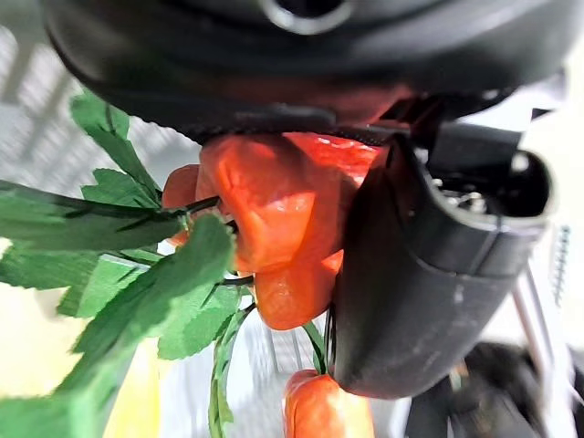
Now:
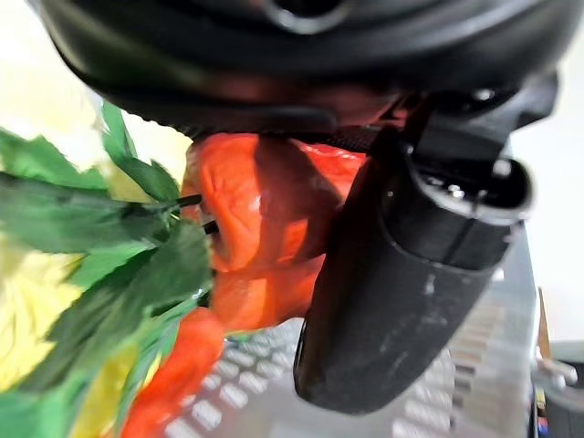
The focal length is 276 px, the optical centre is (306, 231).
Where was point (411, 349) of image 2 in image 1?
on the gripper
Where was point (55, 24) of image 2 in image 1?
on the gripper
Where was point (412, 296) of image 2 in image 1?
on the gripper
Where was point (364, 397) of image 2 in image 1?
on the gripper
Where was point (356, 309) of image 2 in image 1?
on the gripper
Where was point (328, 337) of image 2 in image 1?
on the gripper
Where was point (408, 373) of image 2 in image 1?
on the gripper
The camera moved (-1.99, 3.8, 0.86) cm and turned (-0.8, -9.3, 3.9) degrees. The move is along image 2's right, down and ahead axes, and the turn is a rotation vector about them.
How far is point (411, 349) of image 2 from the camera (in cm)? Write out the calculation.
Match in image 1: it moves with the camera, so can't triangulate
Depth: about 6.6 cm
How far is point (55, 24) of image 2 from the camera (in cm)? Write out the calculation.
Match in image 1: it moves with the camera, so can't triangulate
Depth: about 4.5 cm
